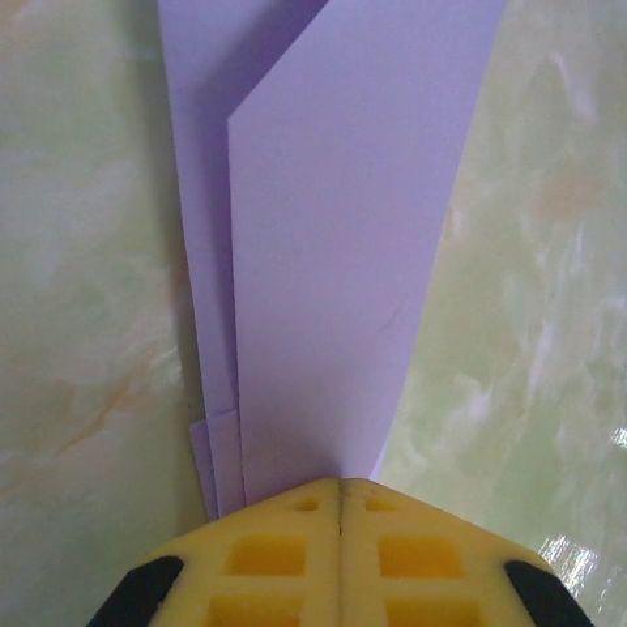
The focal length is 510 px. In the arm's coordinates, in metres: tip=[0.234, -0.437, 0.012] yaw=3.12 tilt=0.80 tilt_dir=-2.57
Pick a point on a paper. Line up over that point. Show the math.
Paper: pixel (353, 98)
Going straight down, the gripper lands at: (340, 473)
Offset right in the picture ≈ -0.008 m, ignoring height (the point only appears right of the landing spot because of the viewpoint)
Offset up in the picture ≈ 0.063 m
Picture right, in the arm's axes = (cos(yaw), sin(yaw)) = (cos(3.12), sin(3.12)) = (-1.000, 0.022)
Picture up, in the arm's axes = (-sin(yaw), cos(yaw)) = (-0.022, -1.000)
Move = offset right × picture right + offset up × picture up = -0.008 × (-1.000, 0.022) + 0.063 × (-0.022, -1.000) = (0.007, -0.063) m
Target = tip + move = (0.234, -0.437) + (0.007, -0.063) = (0.241, -0.500) m
Distance to move = √(0.007² + (-0.063)²) = 0.063 m
Lined up to begin with (within 0.02 m)? 0.063 ≥ 0.02, so no
